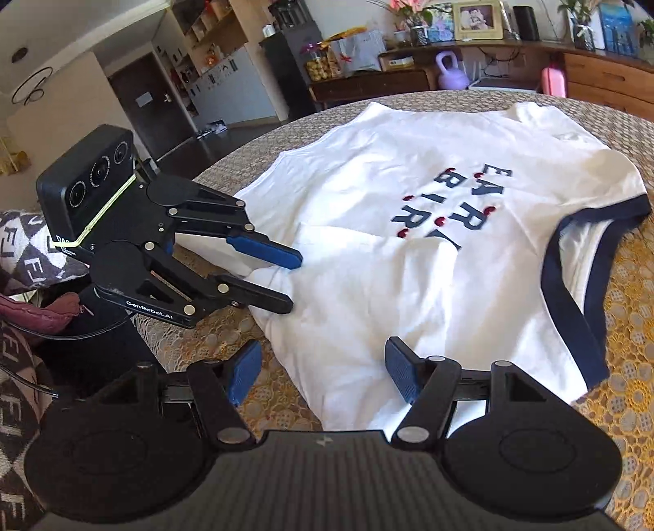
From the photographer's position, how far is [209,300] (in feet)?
0.622

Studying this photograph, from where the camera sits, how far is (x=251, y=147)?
656 millimetres

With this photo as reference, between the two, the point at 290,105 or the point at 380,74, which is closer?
the point at 380,74

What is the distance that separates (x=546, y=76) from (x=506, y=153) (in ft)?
4.425

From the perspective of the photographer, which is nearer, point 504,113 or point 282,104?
point 504,113

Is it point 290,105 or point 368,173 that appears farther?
point 290,105

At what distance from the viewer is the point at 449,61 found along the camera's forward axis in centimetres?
134.5

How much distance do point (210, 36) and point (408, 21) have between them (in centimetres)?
289.6

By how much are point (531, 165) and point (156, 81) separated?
6.320 m

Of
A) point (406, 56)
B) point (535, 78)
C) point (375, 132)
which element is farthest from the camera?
point (406, 56)

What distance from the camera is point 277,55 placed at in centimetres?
215.7

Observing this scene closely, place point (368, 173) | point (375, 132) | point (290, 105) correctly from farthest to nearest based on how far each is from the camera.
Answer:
1. point (290, 105)
2. point (375, 132)
3. point (368, 173)

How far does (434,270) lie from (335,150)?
29.5cm

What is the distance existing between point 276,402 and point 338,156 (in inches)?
13.15

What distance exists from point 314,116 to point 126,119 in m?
4.178

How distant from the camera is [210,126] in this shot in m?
4.363

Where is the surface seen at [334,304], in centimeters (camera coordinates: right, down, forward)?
(0.6, 2.1, 20.1)

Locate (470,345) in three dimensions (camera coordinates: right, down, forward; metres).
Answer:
(0.082, 0.041, 0.156)

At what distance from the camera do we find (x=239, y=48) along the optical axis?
2.444 meters

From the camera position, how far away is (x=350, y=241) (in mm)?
244

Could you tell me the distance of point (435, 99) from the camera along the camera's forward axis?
49.0 cm

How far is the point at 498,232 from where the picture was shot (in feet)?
0.671

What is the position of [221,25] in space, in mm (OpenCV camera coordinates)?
(-1181, -2830, 2492)
